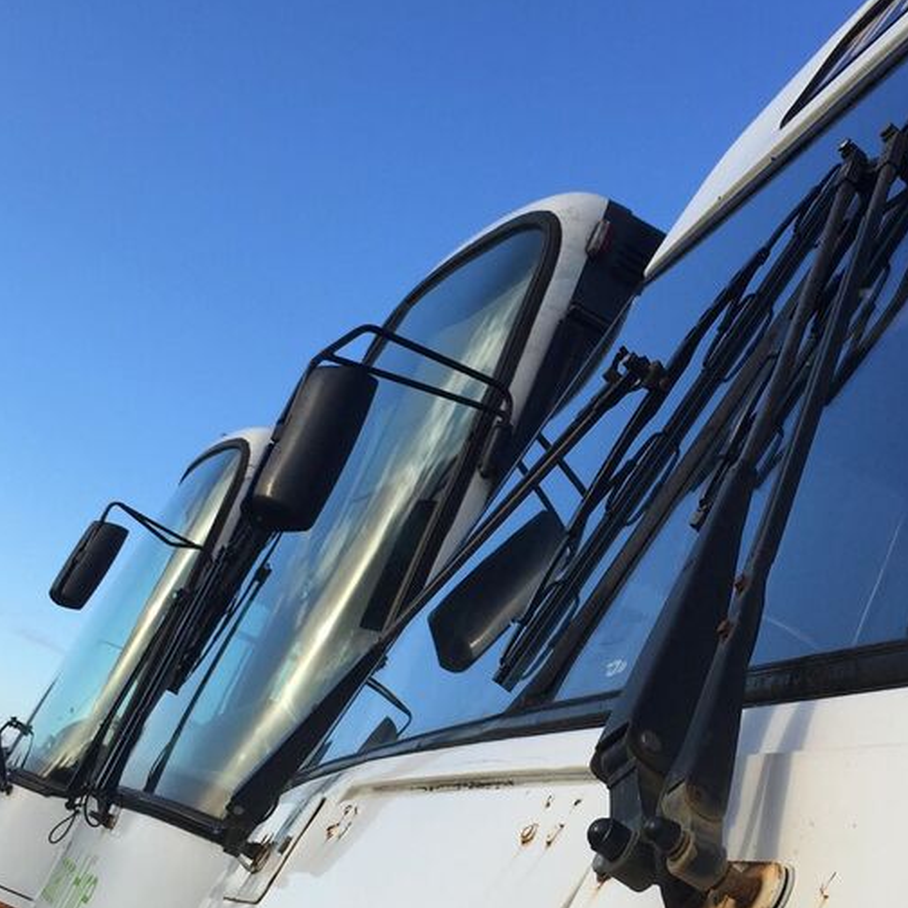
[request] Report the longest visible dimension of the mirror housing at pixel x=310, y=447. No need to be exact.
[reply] The length of the mirror housing at pixel x=310, y=447 is about 0.4 metres.
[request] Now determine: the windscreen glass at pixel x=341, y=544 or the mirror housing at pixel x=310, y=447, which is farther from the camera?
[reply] As for the windscreen glass at pixel x=341, y=544 and the mirror housing at pixel x=310, y=447, the farther away is the windscreen glass.
